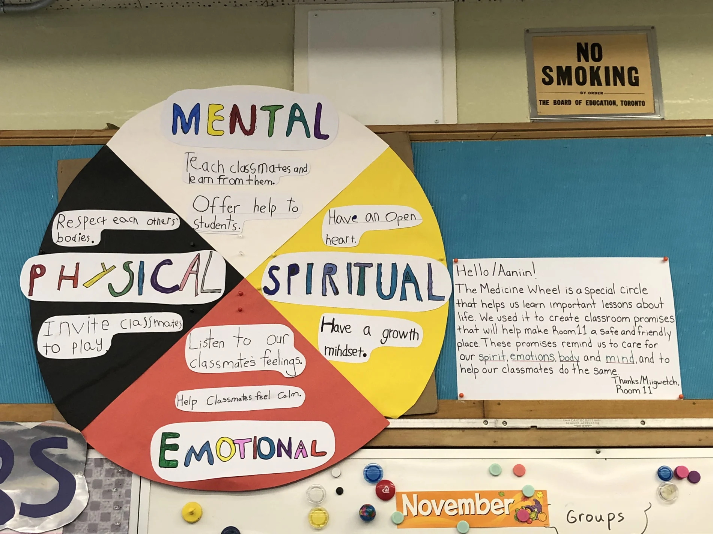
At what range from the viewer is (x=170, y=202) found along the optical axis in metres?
1.23

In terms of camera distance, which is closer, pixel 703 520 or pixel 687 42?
pixel 703 520

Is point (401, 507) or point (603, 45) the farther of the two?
point (603, 45)

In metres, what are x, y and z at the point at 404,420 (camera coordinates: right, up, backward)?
(0.11, -0.36, -1.15)

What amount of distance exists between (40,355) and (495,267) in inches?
44.0

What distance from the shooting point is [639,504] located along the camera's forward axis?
43.5 inches

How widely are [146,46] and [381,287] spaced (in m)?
0.96

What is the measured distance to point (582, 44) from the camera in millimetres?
1353

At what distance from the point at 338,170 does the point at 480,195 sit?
369 mm

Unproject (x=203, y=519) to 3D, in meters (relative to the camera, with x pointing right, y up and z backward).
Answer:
(-0.35, -0.58, -1.11)

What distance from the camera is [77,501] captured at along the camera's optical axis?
3.68ft

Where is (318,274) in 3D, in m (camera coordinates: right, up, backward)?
(-0.09, -0.02, -1.20)

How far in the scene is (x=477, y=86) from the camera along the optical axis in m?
1.35

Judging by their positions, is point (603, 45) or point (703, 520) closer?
point (703, 520)

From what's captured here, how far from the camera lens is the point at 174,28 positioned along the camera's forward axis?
4.57 feet

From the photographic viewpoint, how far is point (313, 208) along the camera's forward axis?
122cm

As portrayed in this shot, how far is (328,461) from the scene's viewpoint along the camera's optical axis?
44.1 inches

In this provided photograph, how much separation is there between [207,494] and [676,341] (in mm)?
1167

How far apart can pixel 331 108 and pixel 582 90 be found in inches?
27.1

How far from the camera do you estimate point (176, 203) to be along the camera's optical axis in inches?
48.4

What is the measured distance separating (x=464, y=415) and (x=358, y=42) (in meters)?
1.04
